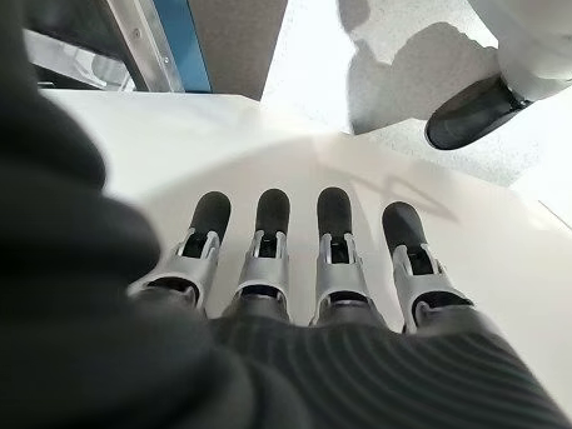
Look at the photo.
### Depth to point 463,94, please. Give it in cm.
49.7 cm

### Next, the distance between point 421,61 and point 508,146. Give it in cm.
16.9 cm

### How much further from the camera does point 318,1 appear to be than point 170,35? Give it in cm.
18.3 cm

